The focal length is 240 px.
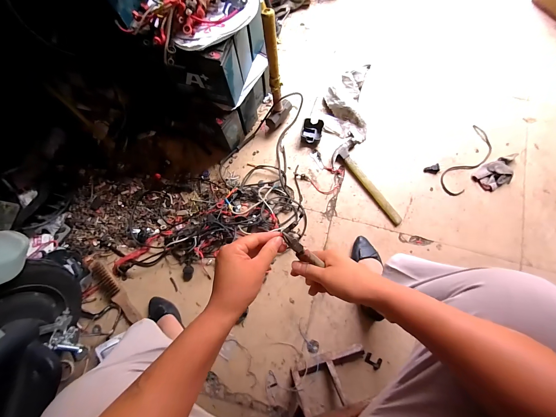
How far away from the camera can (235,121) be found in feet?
2.455

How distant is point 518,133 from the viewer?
866mm

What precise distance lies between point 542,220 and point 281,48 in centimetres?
110.1

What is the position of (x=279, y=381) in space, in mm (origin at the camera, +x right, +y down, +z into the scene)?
(3, 500, 699)

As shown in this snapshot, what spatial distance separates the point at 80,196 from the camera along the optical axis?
833 millimetres

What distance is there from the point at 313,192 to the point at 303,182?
0.163ft

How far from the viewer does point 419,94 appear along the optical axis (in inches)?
36.68

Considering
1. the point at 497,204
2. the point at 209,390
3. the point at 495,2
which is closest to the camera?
the point at 209,390

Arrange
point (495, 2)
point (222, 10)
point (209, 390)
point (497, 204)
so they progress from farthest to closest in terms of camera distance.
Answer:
point (495, 2)
point (497, 204)
point (209, 390)
point (222, 10)

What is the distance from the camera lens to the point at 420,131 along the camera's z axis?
89.8 cm

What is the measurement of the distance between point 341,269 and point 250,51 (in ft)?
2.159

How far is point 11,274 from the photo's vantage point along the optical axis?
0.483 metres

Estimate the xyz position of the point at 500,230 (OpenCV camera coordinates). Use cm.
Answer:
(73.1, 7.1, 79.6)

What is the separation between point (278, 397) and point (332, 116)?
0.909m

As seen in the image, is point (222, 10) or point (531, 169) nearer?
point (222, 10)

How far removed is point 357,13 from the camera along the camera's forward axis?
1.045 meters

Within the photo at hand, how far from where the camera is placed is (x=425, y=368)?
342mm

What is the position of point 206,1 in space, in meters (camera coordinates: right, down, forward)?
(-0.158, -0.457, 0.535)

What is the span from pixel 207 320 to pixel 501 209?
38.66 inches

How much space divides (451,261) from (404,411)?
58.7 centimetres

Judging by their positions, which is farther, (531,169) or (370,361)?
(531,169)

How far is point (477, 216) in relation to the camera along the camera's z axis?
0.802 m
